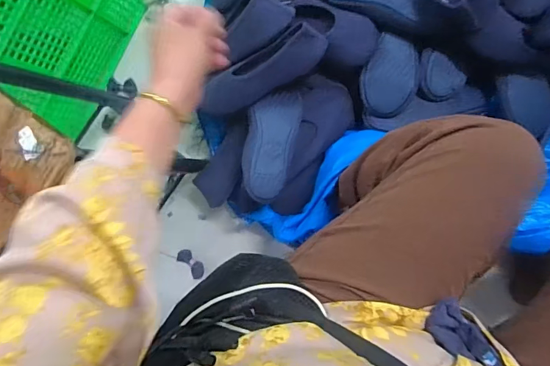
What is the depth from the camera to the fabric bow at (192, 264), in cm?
89.0
